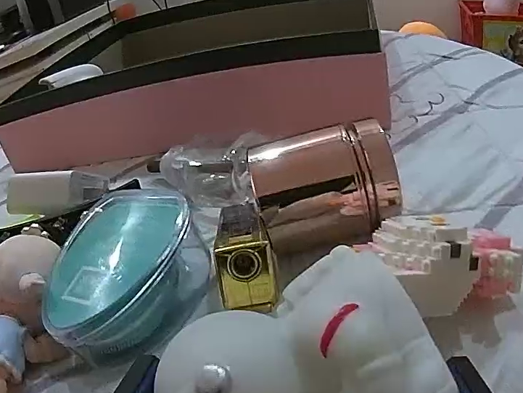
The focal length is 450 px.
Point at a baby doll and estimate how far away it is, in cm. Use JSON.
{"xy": [12, 338], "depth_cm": 13.8}
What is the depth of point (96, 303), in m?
0.135
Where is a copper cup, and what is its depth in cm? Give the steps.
Pixel: (323, 187)
Edges: (259, 206), (397, 171)
Size in pixels = √((397 − 259)² + (206 − 171)²) = 142 px
Actual size ≈ 5.0 cm
Distance = focal length × actual size ÷ size in pixels = 450 × 5.0 ÷ 142 = 15.8 cm
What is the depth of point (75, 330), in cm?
13.0
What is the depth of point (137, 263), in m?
0.145
